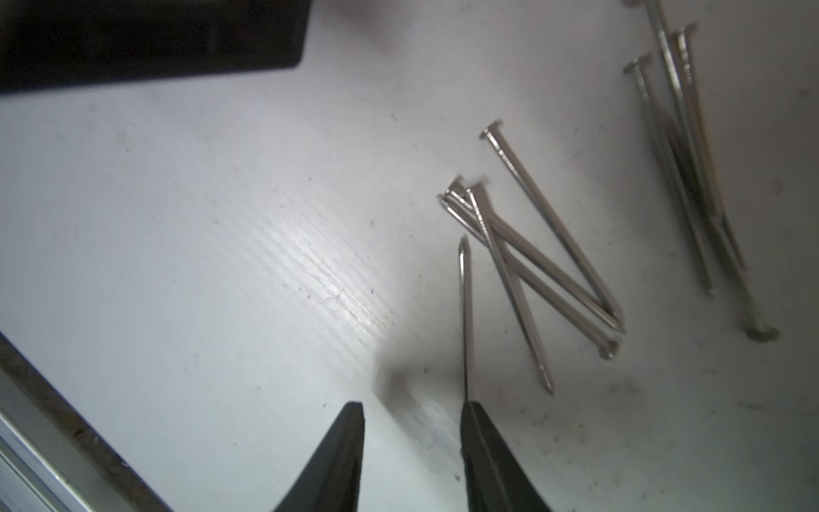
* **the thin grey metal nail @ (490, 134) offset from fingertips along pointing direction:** 3.6 centimeters
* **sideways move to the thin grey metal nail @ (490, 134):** 2.5 centimeters right
